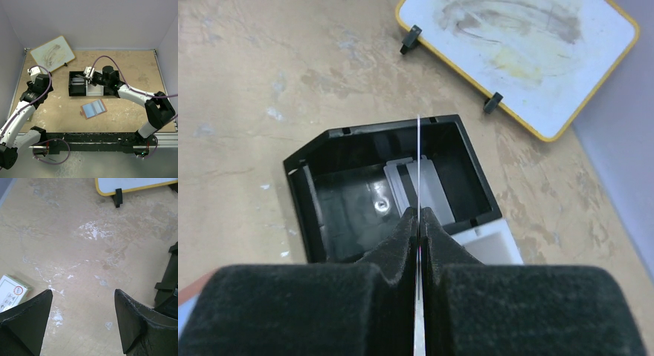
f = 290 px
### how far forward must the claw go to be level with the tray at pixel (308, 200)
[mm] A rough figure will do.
Close to 71 millimetres.

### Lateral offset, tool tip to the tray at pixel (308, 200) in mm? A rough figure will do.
101 millimetres to the left, approximately.

